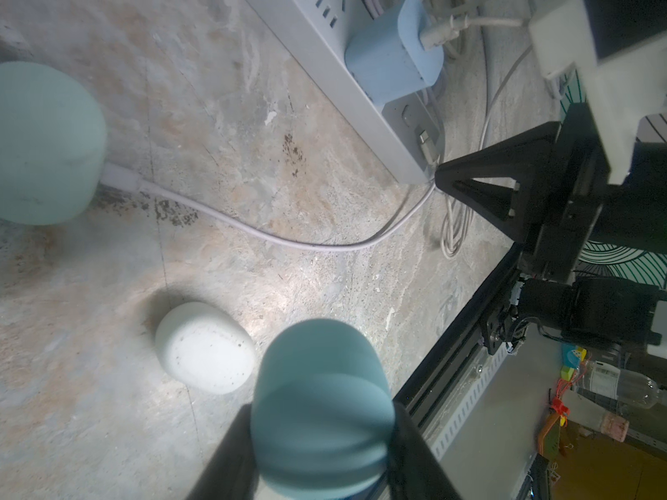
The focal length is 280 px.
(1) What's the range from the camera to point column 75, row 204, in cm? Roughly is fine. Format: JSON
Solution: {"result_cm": 12}
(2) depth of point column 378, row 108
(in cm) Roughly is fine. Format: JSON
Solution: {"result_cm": 21}
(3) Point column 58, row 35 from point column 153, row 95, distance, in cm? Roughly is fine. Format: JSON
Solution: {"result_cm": 4}
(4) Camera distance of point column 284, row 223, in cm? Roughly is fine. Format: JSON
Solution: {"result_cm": 21}
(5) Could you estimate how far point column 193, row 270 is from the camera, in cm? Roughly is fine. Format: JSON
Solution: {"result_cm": 17}
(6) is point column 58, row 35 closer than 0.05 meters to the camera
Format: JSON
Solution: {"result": false}
